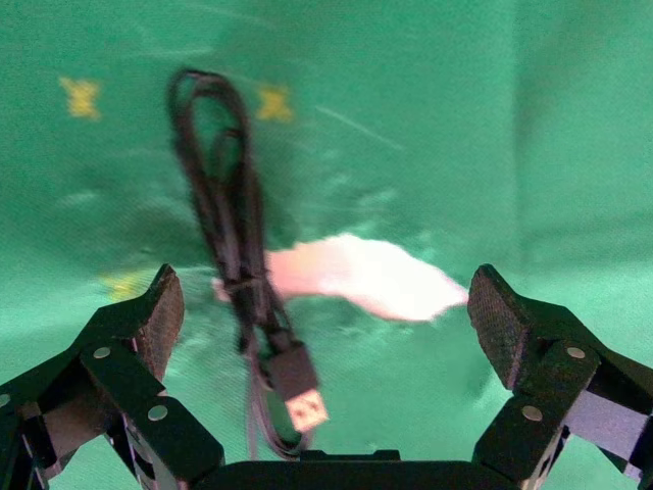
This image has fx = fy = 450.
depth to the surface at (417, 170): 177 mm
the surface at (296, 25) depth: 160 mm
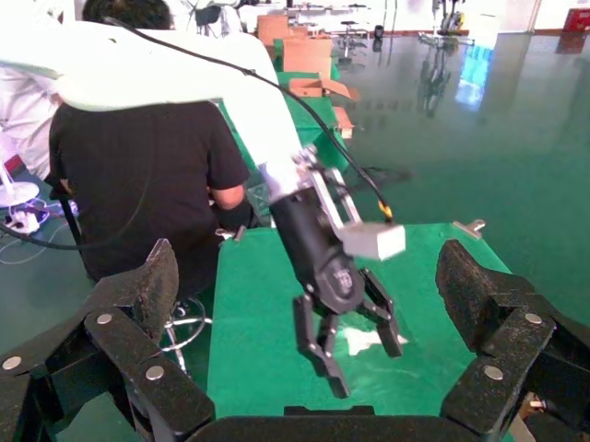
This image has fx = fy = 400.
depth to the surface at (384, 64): 3898 mm
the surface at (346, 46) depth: 3948 mm
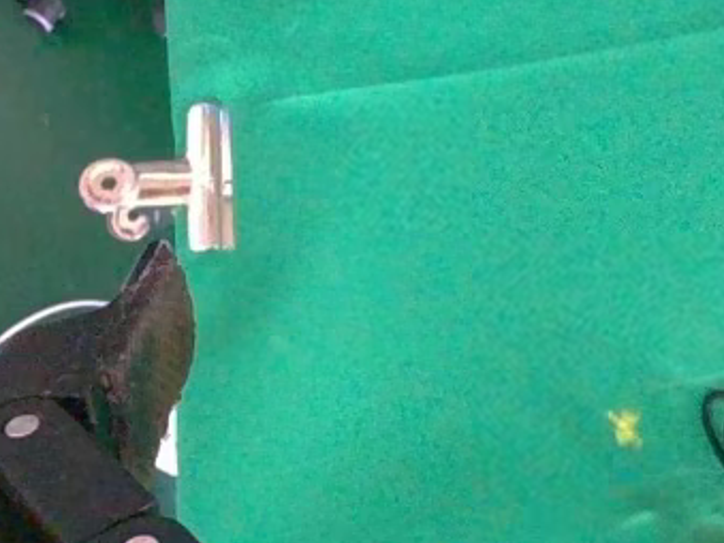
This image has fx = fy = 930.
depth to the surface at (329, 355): 388 mm
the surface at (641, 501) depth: 347 mm
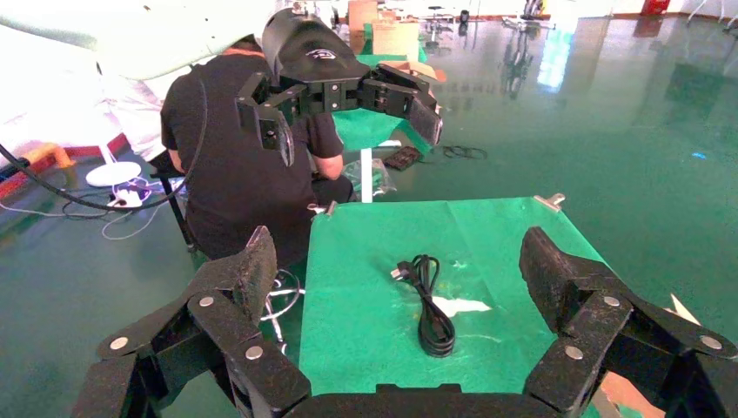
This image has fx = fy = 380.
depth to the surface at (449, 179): 2085 mm
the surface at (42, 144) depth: 2443 mm
